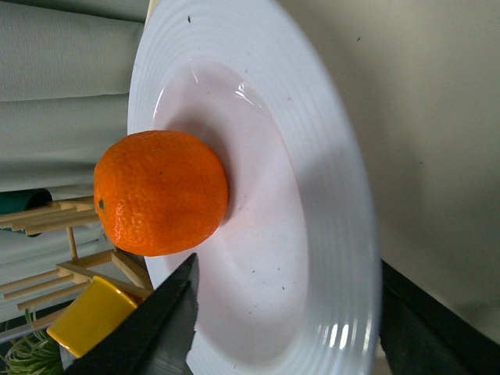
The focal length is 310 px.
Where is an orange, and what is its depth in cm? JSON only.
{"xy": [160, 191], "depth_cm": 14.5}
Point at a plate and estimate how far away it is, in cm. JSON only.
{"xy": [312, 156], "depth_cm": 9.3}
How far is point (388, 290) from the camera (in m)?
0.087
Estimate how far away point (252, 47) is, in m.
0.110
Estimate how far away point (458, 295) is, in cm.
8.1
